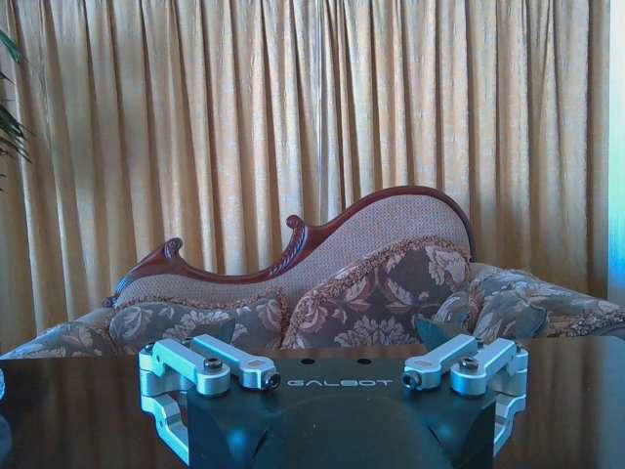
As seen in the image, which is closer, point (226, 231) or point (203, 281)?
point (203, 281)

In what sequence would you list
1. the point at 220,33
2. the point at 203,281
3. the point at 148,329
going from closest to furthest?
the point at 148,329
the point at 203,281
the point at 220,33

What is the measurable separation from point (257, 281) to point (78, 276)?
4.243 ft

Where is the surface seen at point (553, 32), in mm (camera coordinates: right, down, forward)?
(1423, -1188, 2203)

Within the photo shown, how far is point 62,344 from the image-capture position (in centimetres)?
131.9

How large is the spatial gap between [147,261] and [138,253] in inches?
25.23

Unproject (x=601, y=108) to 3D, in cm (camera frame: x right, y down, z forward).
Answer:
(168.5, -73.8, 218.1)

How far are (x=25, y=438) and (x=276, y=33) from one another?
89.06 inches

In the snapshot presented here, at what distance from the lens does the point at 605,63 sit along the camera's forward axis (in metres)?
2.156

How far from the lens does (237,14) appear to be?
85.70 inches

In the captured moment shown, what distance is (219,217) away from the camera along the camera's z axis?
7.461 feet

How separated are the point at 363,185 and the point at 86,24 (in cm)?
185.2

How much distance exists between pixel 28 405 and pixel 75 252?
2.140m

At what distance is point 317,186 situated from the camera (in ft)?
7.354

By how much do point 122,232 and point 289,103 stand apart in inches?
49.74

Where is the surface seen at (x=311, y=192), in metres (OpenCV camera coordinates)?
(0.016, -0.258, 2.244)

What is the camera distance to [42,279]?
2.285m

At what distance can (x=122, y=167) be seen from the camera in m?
2.259

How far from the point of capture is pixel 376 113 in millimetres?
2246

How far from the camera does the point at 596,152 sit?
2.203m

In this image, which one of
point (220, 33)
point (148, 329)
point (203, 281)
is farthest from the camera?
point (220, 33)

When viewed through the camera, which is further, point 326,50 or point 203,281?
point 326,50

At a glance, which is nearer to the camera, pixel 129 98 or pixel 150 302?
pixel 150 302
